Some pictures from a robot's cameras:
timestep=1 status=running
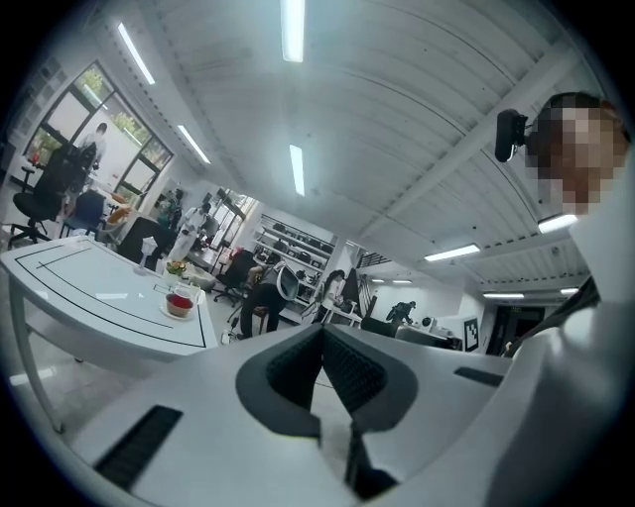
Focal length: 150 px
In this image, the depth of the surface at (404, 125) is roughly 1.2 m.
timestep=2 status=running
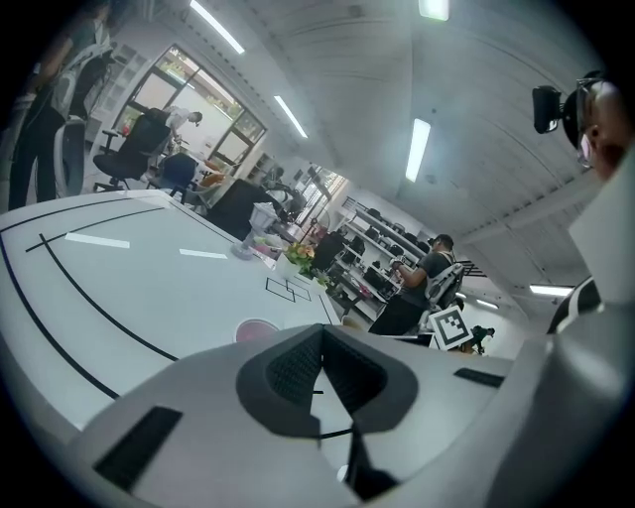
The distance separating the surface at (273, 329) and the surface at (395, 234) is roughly 3.3 m.
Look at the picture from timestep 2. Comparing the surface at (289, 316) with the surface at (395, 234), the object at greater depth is the surface at (395, 234).
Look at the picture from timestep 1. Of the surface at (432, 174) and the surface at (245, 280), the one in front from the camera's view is the surface at (432, 174).
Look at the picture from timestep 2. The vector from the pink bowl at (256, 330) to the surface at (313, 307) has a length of 0.3 m.
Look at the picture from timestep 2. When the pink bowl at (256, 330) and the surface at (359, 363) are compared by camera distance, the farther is the pink bowl at (256, 330).
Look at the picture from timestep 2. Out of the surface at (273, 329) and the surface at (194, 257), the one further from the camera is the surface at (194, 257).
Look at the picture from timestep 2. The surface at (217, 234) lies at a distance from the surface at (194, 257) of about 0.2 m.
